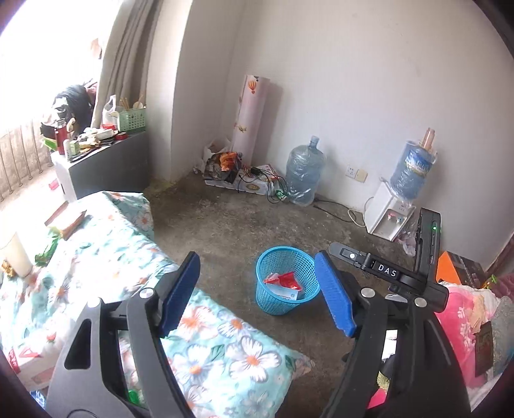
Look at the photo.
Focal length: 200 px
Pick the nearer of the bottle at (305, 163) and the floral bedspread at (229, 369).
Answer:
The floral bedspread.
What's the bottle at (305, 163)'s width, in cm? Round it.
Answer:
26 cm.
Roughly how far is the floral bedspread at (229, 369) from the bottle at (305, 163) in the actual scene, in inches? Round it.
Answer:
50 in.
